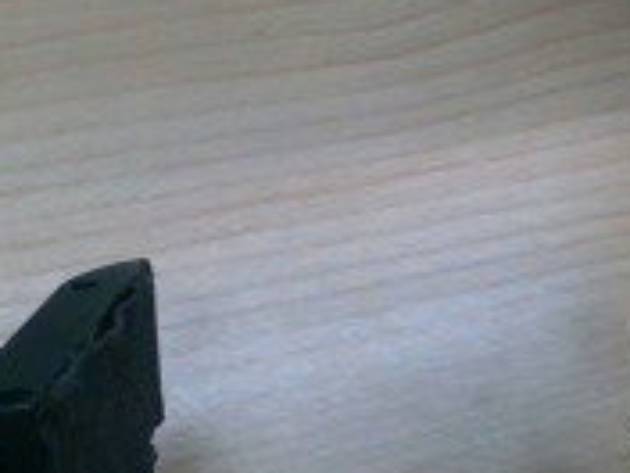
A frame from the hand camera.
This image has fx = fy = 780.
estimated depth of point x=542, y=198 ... 14.0 cm
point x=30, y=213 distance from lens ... 13.3 cm
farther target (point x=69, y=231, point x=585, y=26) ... Point x=585, y=26
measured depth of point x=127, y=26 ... 15.9 cm
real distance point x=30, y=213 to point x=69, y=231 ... 0.8 cm
